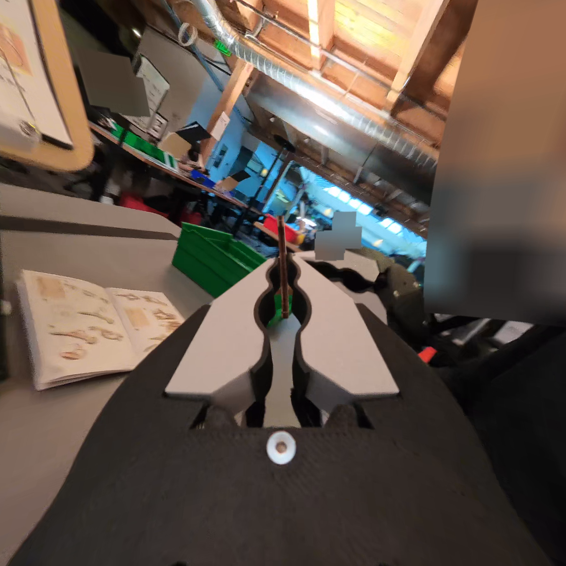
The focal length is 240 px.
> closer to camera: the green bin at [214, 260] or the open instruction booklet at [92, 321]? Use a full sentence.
Checking the green bin at [214, 260] against the open instruction booklet at [92, 321], the one with less depth is the open instruction booklet.
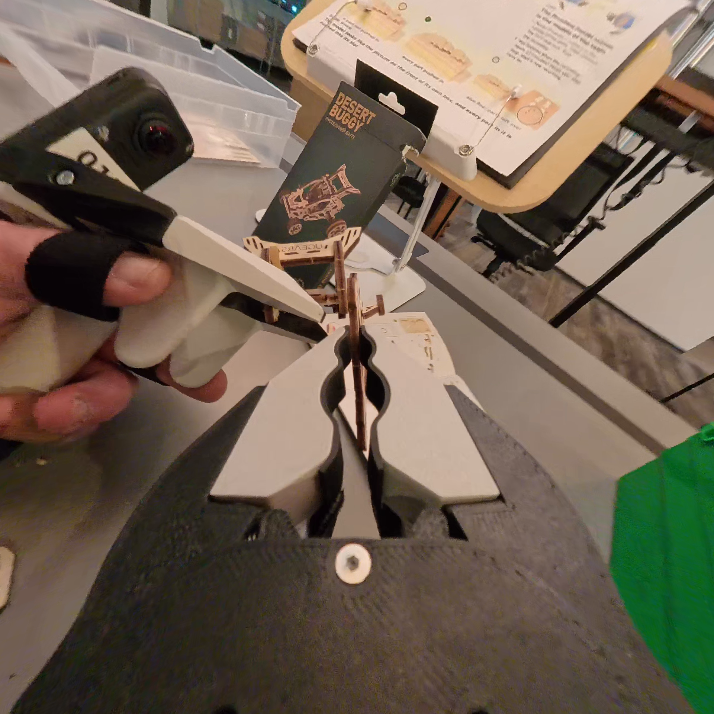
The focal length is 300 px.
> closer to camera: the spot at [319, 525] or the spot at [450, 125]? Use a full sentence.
Checking the spot at [319, 525] against the spot at [450, 125], the one with less depth is the spot at [319, 525].
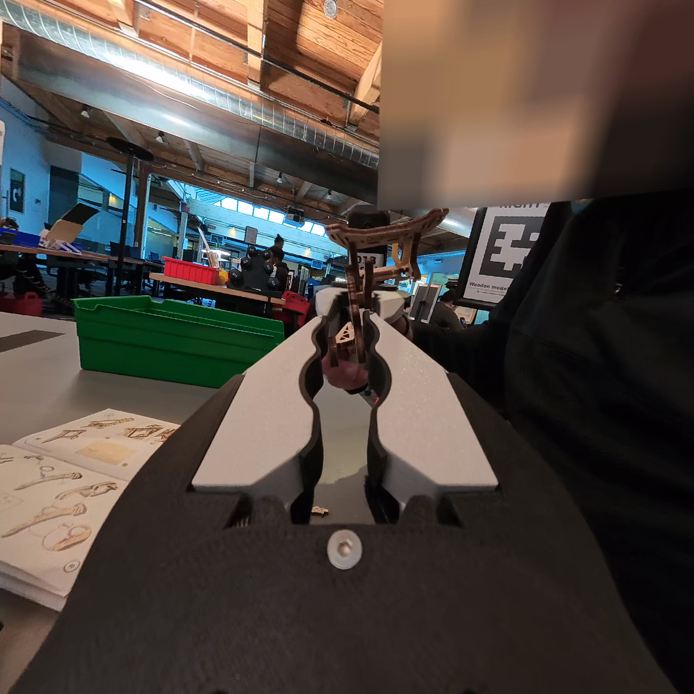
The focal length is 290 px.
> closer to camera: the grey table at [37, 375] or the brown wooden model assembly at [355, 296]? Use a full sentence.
Checking the grey table at [37, 375] against the brown wooden model assembly at [355, 296], the one with less depth is the brown wooden model assembly.
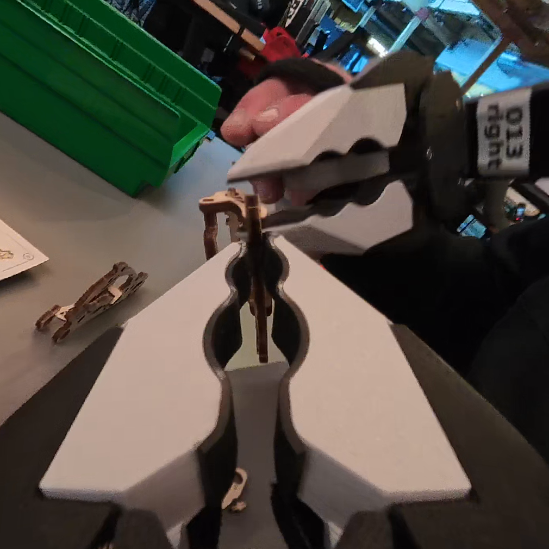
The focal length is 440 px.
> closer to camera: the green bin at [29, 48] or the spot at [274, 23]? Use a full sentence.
Checking the green bin at [29, 48] against the spot at [274, 23], the one with less depth is the green bin at [29, 48].
